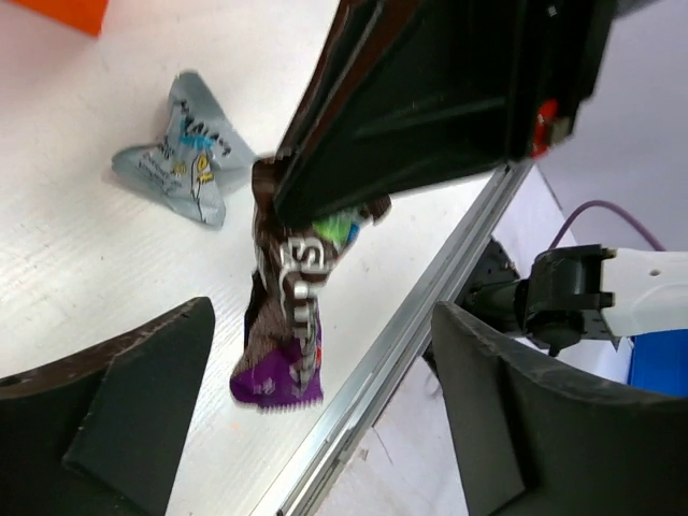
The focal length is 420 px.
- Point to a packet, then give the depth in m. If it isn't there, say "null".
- (282, 323), 0.15 m
